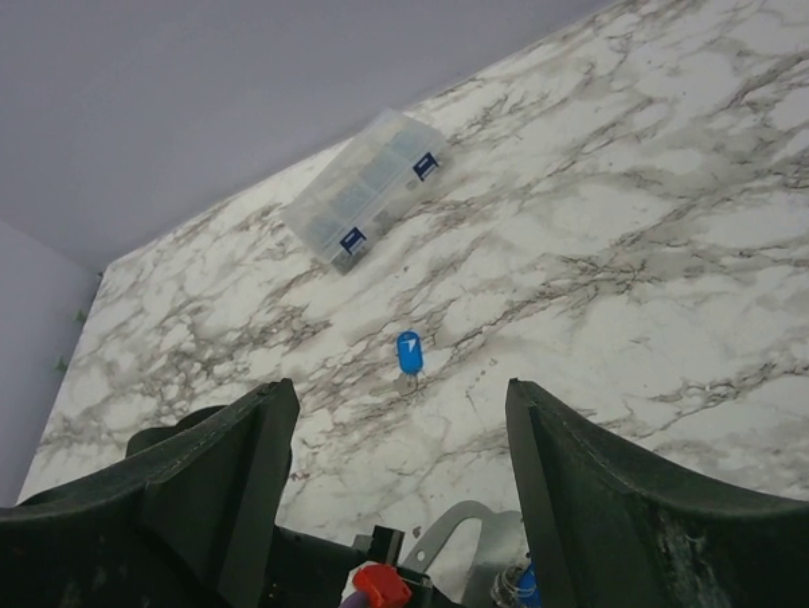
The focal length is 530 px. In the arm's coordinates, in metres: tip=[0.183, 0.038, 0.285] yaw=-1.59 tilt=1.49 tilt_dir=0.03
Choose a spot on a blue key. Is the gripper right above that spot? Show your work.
Blue key: at (410, 359)
Where the gripper would land: (611, 561)
Error right in the image ≈ -0.148 m
Error up in the image ≈ 0.194 m
Image right, in the arm's axes = (cos(yaw), sin(yaw)) = (cos(-1.59), sin(-1.59)) = (-0.019, -1.000)
Image up, in the arm's axes = (-sin(yaw), cos(yaw)) = (1.000, -0.019)
Move = error right * image right + error up * image up = -0.148 * (-0.019, -1.000) + 0.194 * (1.000, -0.019) = (0.197, 0.144) m
Goal = tip + move = (0.183, 0.038) + (0.197, 0.144) = (0.380, 0.182) m
Length of the move = sqrt(0.197^2 + 0.144^2) = 0.244 m
Lined up (within 0.02 m)? 0.244 >= 0.02, so no
